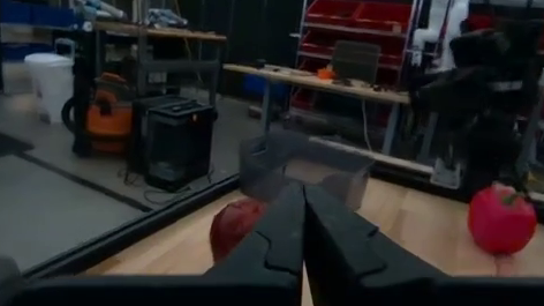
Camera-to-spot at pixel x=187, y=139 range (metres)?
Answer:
about 2.45 m
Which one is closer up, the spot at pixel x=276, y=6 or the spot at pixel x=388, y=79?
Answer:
the spot at pixel x=388, y=79
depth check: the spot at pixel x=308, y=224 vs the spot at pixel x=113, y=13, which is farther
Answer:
the spot at pixel x=113, y=13
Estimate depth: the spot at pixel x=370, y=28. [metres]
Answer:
about 3.40 m
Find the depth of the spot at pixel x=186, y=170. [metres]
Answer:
about 2.53 m
